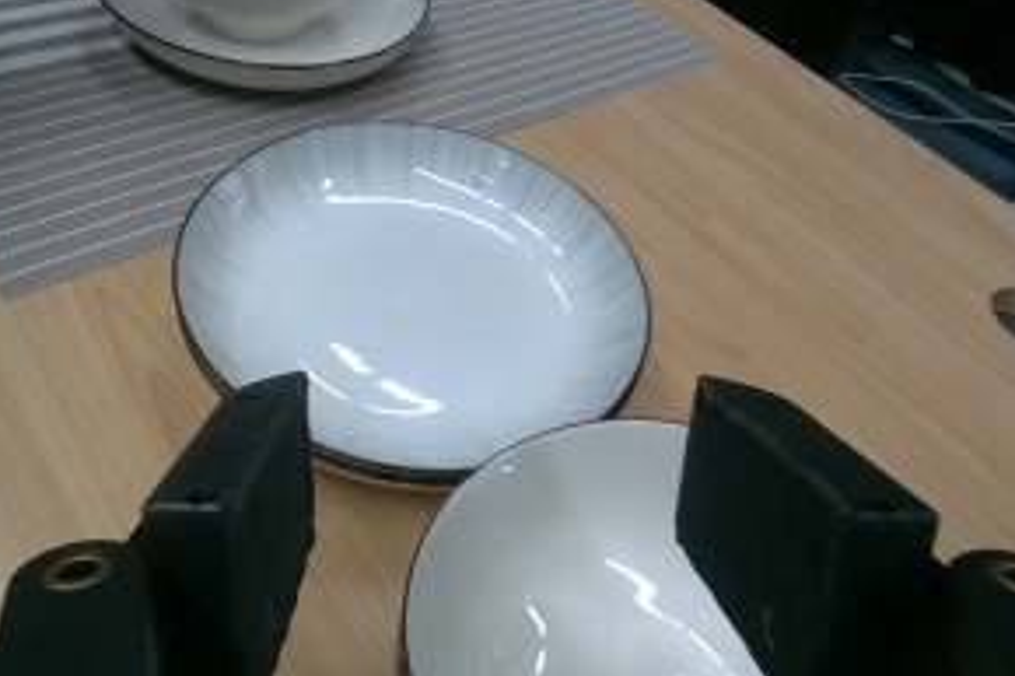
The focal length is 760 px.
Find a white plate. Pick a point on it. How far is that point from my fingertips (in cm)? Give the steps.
Where the fingertips would meet: pixel (481, 456), depth ≈ 11.2 cm
White plate: pixel (404, 267), depth ≈ 32.5 cm
Ahead = object depth − fingertip depth = 32.5 − 11.2 = 21.3 cm
Right of the fingertips ≈ -1.6 cm
Down from the fingertips ≈ -6.5 cm
Distance = √(ahead² + right² + down²) = √(21.3² + (-1.6)² + (-6.5)²) = 22.3 cm
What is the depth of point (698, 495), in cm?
9.4
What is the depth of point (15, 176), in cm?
34.0
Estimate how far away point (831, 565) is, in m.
0.07
